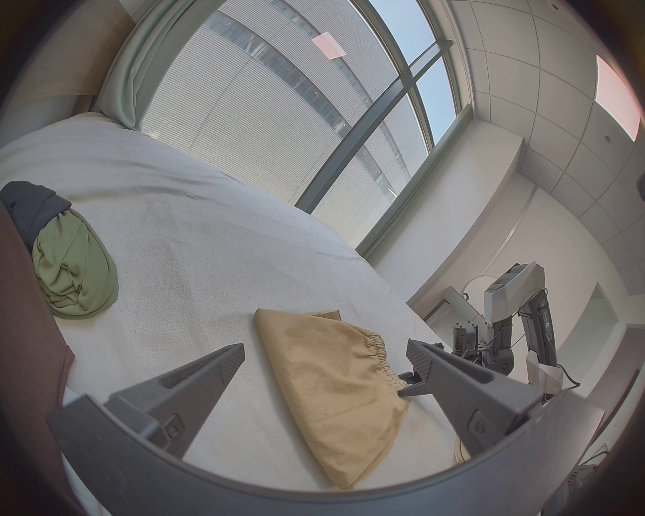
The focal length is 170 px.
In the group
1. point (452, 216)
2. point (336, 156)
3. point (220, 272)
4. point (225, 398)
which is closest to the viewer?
point (225, 398)

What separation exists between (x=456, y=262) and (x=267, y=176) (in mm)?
2511

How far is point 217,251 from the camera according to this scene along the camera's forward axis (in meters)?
0.31

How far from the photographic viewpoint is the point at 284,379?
0.576 ft

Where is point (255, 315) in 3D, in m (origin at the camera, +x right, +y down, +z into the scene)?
(-0.096, 0.083, 0.236)

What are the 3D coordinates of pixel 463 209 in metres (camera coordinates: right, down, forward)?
(1.581, -0.555, 1.577)

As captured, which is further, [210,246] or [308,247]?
[308,247]

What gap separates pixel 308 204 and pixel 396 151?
3.776 ft

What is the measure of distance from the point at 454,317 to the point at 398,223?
1529mm

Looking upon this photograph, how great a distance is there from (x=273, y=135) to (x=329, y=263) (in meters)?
0.99

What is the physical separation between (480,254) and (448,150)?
4.745 feet

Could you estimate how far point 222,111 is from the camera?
74.0cm

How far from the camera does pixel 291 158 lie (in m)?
1.21

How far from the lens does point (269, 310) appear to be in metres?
0.24

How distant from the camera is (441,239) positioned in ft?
5.56

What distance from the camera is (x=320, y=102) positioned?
3.302 feet

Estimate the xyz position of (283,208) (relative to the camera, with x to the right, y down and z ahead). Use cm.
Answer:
(-23.5, -30.5, 102.4)

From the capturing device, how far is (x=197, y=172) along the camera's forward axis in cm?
55.4

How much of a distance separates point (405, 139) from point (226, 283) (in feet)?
7.04

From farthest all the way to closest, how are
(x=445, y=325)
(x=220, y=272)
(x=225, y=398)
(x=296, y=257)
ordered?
(x=445, y=325)
(x=296, y=257)
(x=220, y=272)
(x=225, y=398)

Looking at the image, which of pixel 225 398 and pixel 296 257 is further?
pixel 296 257

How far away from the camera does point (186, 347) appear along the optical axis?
14.9 centimetres
